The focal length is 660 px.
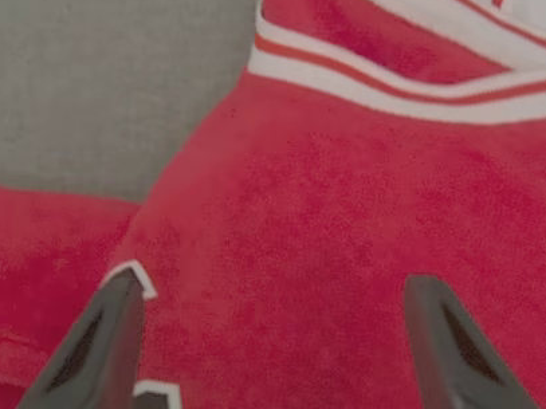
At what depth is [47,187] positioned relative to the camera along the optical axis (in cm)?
22.8

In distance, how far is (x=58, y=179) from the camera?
0.229m

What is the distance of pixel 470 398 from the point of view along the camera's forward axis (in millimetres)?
79

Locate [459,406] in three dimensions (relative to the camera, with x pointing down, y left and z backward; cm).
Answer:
(2.4, -2.2, -7.9)

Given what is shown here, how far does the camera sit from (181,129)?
0.229 m

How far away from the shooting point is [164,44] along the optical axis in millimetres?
250

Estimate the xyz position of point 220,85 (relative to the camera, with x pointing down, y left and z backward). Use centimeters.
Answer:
(-4.3, 1.9, -23.5)

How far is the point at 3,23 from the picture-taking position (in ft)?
0.895

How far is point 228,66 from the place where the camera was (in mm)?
239

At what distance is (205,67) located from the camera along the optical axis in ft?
0.789

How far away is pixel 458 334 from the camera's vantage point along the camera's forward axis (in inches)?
3.55
